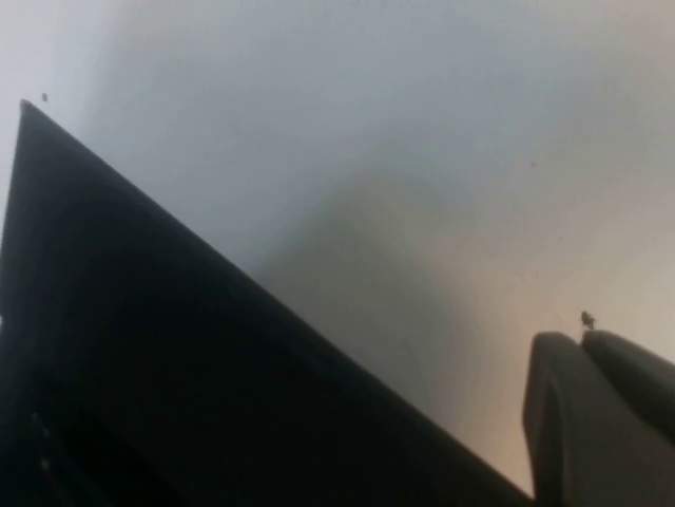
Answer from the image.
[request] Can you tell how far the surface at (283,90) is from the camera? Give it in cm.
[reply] 18.3 cm
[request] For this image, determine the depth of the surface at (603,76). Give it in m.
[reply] 0.154 m
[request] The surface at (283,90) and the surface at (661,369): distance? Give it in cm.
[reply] 12.5 cm
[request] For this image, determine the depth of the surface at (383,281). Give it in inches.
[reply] 7.0 in
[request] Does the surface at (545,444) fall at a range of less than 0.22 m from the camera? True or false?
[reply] true
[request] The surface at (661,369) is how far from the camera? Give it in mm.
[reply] 100 mm
